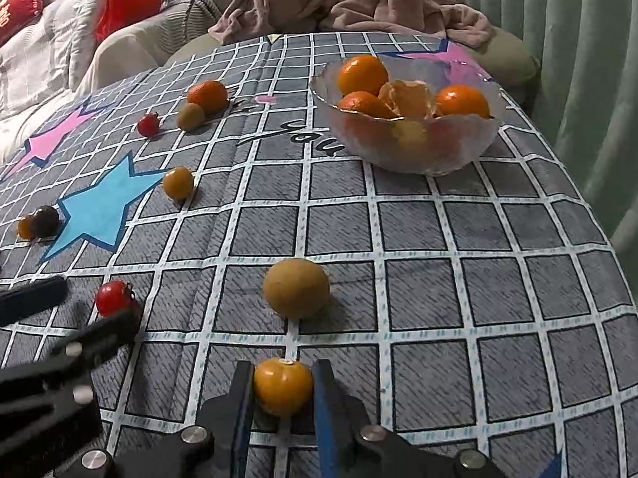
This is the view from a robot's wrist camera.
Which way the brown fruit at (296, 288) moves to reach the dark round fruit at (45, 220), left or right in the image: left.
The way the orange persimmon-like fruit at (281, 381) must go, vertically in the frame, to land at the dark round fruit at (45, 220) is up.
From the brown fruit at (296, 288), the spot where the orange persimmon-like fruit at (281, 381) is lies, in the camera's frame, 1 centimeter left, 3 centimeters down and 2 centimeters back.
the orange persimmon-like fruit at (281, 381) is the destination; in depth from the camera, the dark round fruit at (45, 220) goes closer
